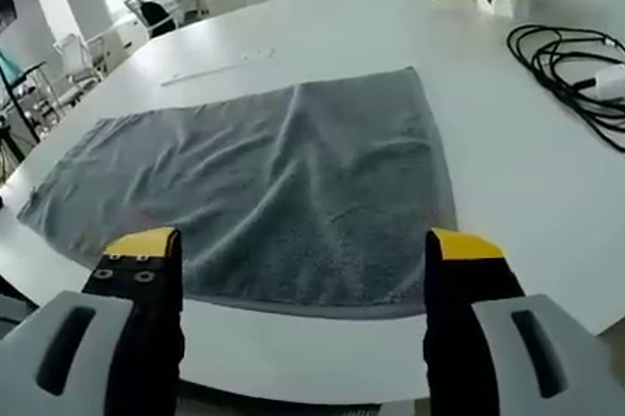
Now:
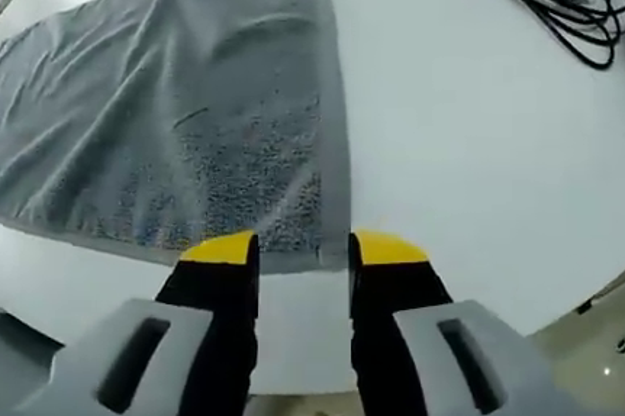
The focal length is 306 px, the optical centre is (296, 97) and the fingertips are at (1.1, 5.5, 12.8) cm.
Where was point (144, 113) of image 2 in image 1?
[300, 211]
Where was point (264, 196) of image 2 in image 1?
[405, 267]
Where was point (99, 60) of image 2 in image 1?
[238, 161]
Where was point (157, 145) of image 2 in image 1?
[315, 234]
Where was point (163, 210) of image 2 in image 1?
[324, 279]
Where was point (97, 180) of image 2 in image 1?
[256, 258]
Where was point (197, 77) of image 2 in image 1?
[343, 186]
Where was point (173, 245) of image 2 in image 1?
[336, 303]
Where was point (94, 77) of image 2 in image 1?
[237, 176]
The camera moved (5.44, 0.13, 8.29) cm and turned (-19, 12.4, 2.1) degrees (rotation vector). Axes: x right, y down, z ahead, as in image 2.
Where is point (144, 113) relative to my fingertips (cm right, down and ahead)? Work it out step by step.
Match in image 1: (300, 211)
Lens distortion: too large to triangulate
Estimated depth ≈ 20.1 cm
Right of the camera ≈ -10.9 cm
Down from the camera ≈ 1.2 cm
From the fingertips = (right, down, depth) - fingertips = (-10.9, 1.2, 20.1) - (1.1, 5.5, 12.8) = (-12.0, -4.3, 7.3) cm
Between the fingers? no
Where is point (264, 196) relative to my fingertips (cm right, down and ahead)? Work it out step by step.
Match in image 1: (405, 267)
Lens distortion: too large to triangulate
Estimated depth ≈ 15.4 cm
Right of the camera ≈ -1.7 cm
Down from the camera ≈ 5.2 cm
From the fingertips = (right, down, depth) - fingertips = (-1.7, 5.2, 15.4) - (1.1, 5.5, 12.8) = (-2.8, -0.3, 2.6) cm
Between the fingers? no
